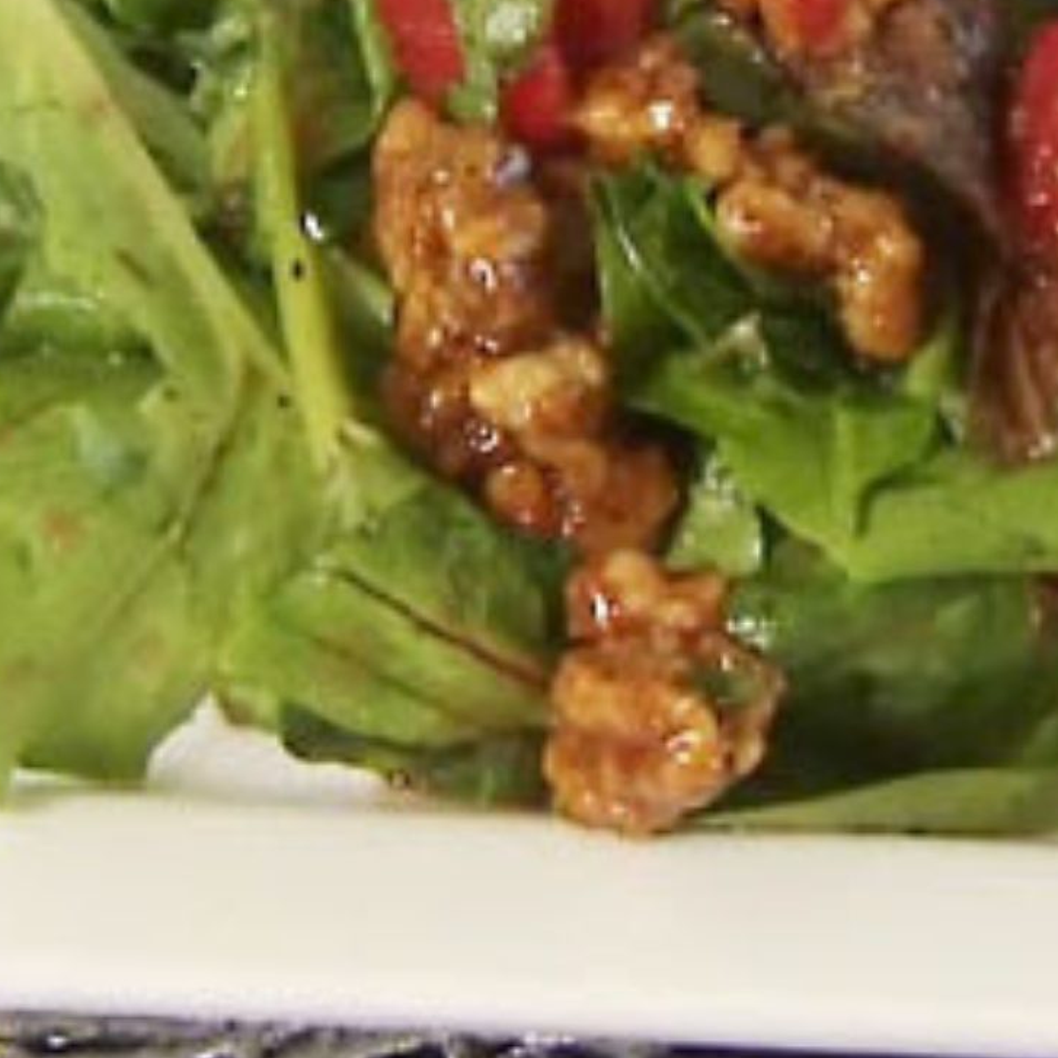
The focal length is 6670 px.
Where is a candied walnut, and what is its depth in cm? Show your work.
Location: (501, 341)
Edges: (395, 111), (595, 547)
Size in pixels = √((595 - 395)² + (547 - 111)²) = 480 px
True size ≈ 3.6 cm
Distance from the camera = focal length · true size / size in pixels = 6670 · 3.6 / 480 = 50.0 cm
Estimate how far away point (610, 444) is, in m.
0.507
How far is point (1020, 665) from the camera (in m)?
0.512
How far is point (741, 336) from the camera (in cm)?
50.2
